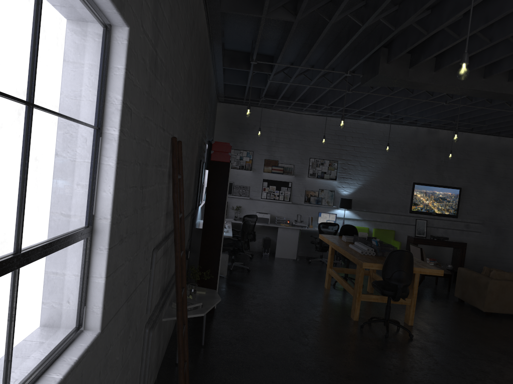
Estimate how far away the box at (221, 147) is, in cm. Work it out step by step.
Opposite edges: (212, 146), (231, 148)
Real span ≈ 26.4 cm
Span in pixels = sqrt((231 - 212)^2 + (148 - 146)^2) = 19 px
Focal length ≈ 440 px
Distance from the camera = focal length * real span / span in pixels = 440 * 26.4 / 19 = 611.4 cm
